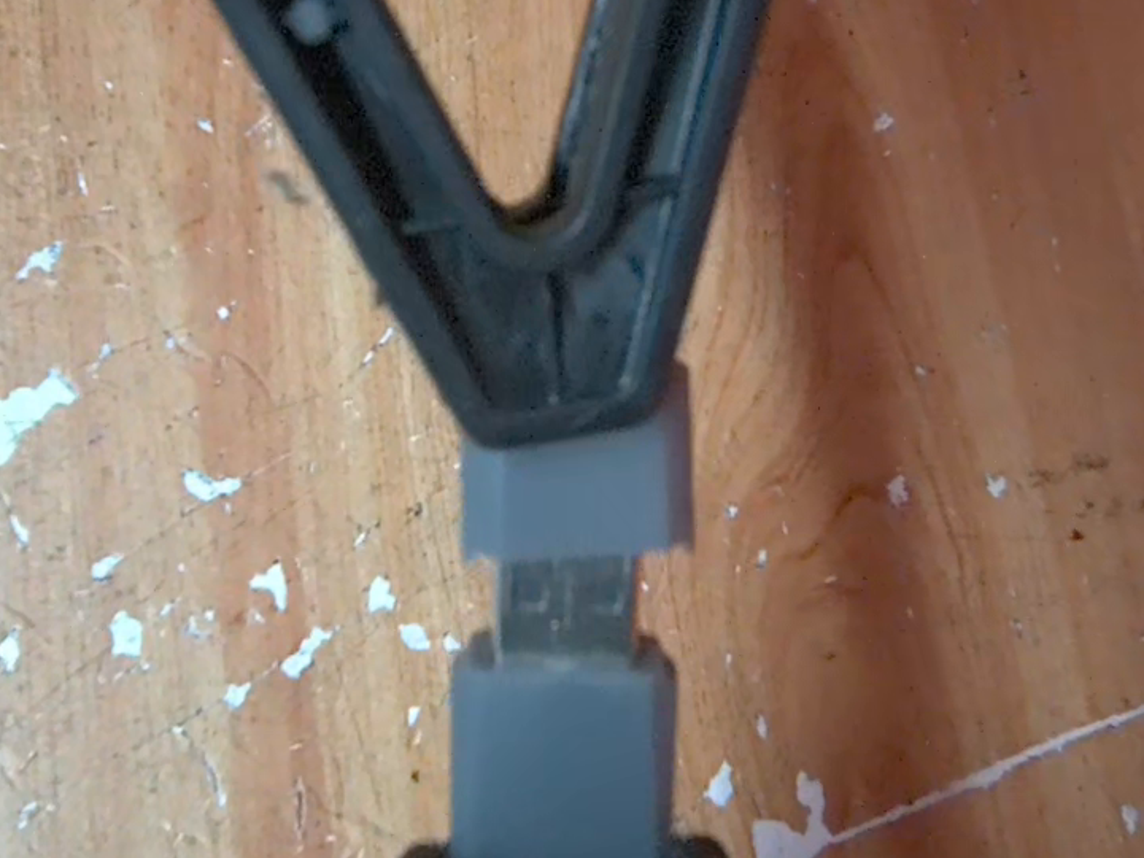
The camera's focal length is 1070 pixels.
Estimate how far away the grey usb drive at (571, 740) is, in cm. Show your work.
Physical size ≈ 1.9 cm
Edge pixels: (452, 734), (674, 746)
Size in the image = √((674 - 452)² + (746 - 734)²) = 222 px
Depth = focal length × physical size / size in the image = 1070 × 1.9 / 222 = 9.2 cm
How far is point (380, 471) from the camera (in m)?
0.180
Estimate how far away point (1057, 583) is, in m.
0.192
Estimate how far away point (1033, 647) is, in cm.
18.9
